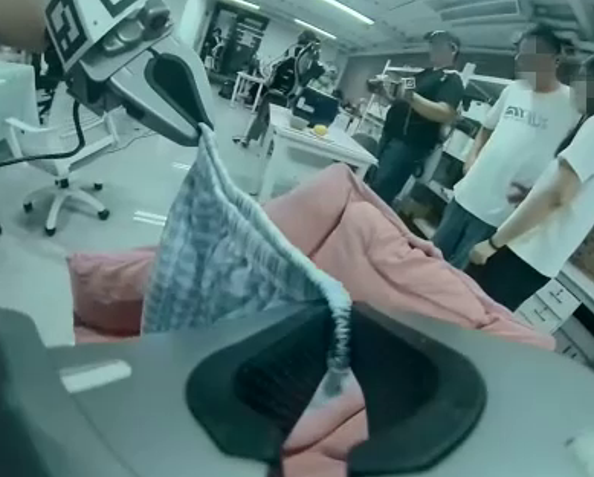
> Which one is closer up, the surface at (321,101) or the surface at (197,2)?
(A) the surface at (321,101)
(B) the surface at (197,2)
(A)
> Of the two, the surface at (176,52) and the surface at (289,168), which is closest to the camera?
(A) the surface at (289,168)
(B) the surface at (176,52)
(B)
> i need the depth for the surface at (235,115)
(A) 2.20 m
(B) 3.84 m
(B)
